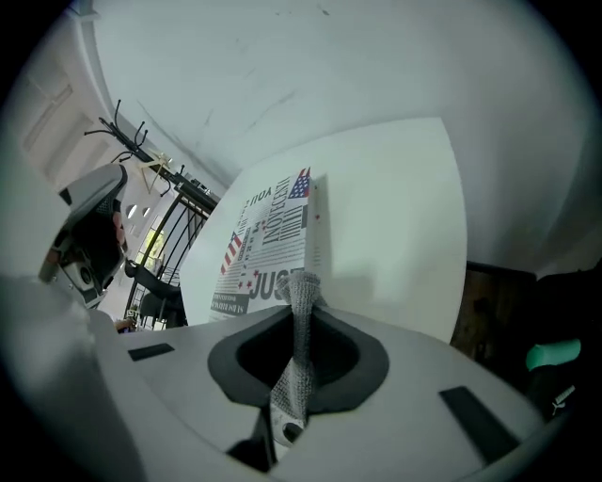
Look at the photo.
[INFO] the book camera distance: 19.2 cm
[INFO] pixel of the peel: not in frame
